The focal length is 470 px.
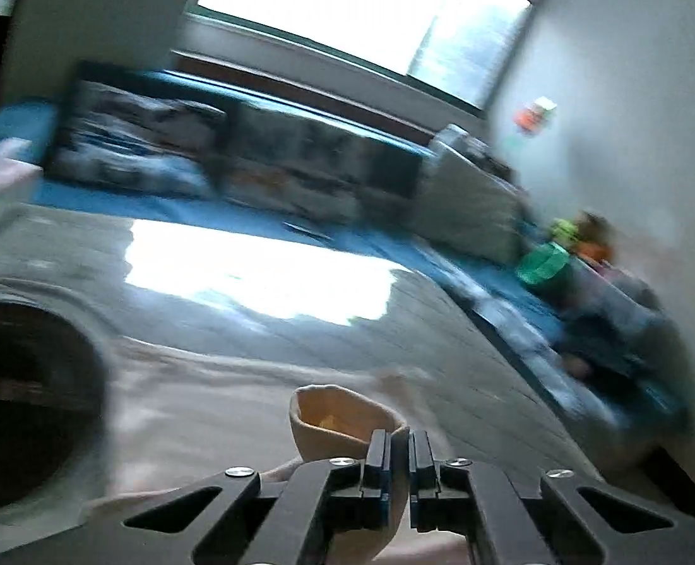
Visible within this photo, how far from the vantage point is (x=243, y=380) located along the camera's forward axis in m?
0.395

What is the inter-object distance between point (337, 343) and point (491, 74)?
10.410ft

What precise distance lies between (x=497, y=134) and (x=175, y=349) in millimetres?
3055

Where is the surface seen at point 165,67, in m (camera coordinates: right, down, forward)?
(-0.799, -0.936, 1.783)

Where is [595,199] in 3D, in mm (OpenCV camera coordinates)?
(1311, -476, 2251)

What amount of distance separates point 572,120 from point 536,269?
104.1 centimetres

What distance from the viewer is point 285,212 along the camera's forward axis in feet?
6.126

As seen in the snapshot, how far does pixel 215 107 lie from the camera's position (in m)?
1.775

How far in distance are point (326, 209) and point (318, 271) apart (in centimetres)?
132.5

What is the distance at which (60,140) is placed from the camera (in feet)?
4.745

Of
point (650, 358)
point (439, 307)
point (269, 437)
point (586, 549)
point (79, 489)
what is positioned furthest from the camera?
point (650, 358)

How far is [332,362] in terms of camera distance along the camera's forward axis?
48.3 cm

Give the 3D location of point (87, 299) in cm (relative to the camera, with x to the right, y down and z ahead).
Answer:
(-26.2, 1.1, 42.1)

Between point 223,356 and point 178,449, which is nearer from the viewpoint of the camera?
point 178,449

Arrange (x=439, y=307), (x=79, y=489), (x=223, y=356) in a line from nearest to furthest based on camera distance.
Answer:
(x=79, y=489), (x=223, y=356), (x=439, y=307)

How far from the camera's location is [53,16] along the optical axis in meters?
1.449

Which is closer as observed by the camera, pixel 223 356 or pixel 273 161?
pixel 223 356

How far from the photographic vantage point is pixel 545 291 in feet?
6.694

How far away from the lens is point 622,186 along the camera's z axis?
2092 mm

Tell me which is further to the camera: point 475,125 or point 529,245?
point 475,125

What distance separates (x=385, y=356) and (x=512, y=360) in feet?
4.047

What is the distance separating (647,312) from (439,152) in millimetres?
1257

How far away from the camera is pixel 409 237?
84.96 inches
